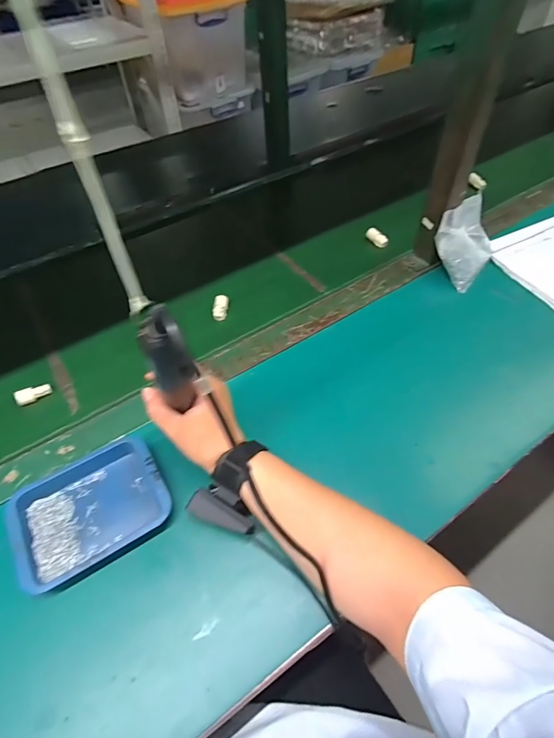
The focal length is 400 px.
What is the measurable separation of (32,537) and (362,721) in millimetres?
380

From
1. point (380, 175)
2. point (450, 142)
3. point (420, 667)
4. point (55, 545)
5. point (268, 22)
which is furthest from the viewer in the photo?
point (380, 175)

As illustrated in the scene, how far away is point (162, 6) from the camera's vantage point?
66.22 inches

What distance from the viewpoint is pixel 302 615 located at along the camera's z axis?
395mm

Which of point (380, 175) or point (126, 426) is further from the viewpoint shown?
point (380, 175)

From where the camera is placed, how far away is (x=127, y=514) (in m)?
0.45

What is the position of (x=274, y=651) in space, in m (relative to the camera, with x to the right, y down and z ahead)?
(-0.003, 0.267, 0.380)

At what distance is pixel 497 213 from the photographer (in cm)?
79.5

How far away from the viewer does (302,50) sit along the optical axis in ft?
7.22

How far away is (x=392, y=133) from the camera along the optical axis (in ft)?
3.06

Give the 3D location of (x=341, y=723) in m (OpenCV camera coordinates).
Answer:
(0.063, 0.344, 0.391)

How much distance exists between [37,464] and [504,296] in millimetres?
713

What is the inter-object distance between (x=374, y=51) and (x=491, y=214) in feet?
6.71

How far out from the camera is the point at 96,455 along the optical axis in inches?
19.08

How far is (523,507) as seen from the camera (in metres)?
1.26

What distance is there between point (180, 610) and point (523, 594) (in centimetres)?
125.4

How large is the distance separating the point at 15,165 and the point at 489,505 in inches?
105.04

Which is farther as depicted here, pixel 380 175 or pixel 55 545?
pixel 380 175

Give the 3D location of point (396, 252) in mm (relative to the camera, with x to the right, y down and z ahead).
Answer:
(216, -211, 731)

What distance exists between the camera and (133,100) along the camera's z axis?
230.6cm

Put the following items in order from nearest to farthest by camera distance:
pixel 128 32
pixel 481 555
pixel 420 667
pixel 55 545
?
pixel 420 667 → pixel 55 545 → pixel 481 555 → pixel 128 32

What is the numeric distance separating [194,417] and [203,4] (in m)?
2.15
